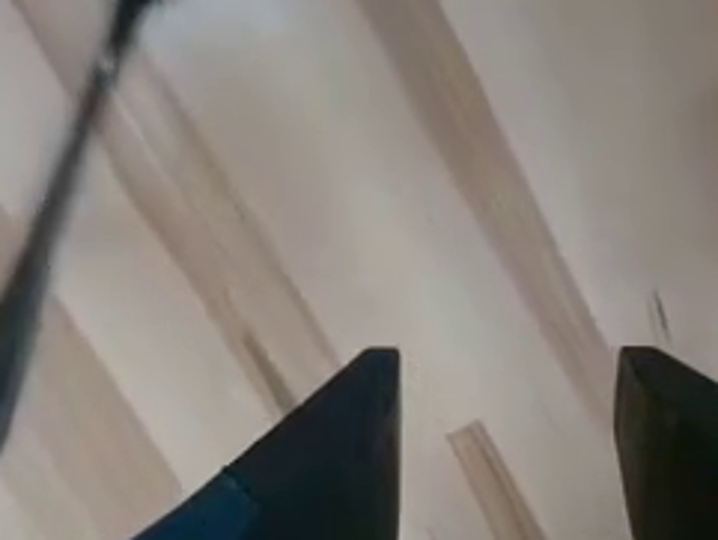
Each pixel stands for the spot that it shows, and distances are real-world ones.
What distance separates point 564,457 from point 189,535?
0.242 metres

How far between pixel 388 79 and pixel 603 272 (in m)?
0.083

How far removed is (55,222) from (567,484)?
168mm

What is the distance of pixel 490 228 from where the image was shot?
27.6 centimetres

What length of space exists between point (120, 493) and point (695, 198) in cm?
18.8

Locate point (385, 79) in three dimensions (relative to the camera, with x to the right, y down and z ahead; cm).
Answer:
(0.8, -5.2, 26.5)

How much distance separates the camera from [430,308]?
0.924 feet

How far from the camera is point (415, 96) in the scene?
0.266 m

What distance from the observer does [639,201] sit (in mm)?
275

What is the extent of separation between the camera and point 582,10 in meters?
0.261

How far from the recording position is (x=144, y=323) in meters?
0.281

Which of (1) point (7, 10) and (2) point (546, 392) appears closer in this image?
(1) point (7, 10)

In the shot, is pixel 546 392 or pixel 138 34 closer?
pixel 138 34

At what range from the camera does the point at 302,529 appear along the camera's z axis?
67 millimetres

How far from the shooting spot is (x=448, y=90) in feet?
0.874

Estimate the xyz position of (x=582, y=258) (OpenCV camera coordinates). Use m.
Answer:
(0.065, -0.004, 0.279)

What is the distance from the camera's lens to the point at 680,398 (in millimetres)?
90

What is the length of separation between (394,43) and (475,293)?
0.074m

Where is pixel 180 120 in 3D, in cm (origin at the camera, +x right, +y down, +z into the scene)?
(-4.7, -4.0, 26.7)

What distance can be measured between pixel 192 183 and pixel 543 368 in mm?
114
